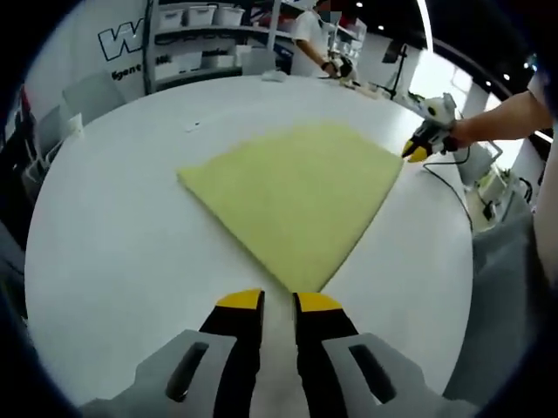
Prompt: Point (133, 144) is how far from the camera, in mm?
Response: 268 mm.

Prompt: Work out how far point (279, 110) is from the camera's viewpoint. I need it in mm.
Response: 437 mm.

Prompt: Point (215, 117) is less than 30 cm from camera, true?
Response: No.

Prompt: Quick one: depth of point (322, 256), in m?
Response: 0.168 m.

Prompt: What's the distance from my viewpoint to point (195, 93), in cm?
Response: 52.8 cm.

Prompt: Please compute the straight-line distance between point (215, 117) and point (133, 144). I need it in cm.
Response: 19.3 cm.

